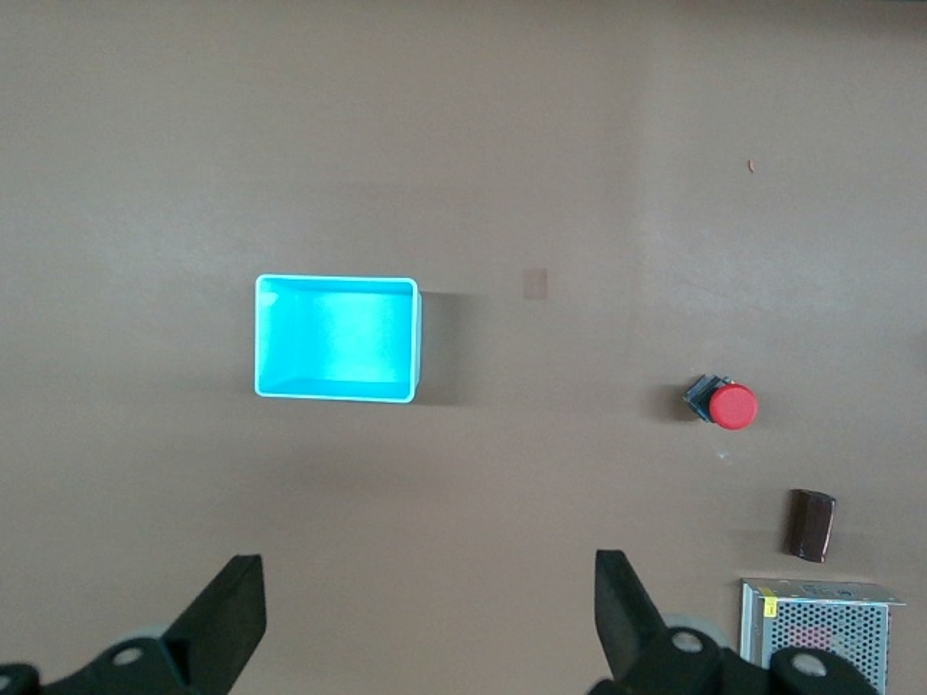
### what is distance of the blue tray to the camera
about 55.9 cm

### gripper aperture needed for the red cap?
about 4.0 cm

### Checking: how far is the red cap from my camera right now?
about 46.2 cm

